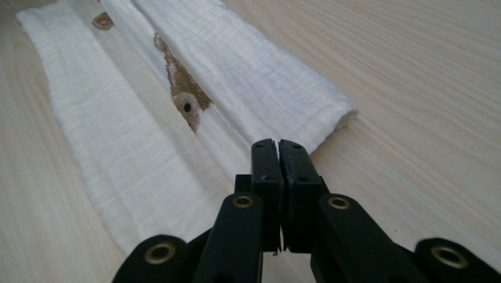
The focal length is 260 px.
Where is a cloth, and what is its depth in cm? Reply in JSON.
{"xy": [161, 168], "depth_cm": 16.2}
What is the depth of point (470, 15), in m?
0.227
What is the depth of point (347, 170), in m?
0.158
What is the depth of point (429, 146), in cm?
16.4
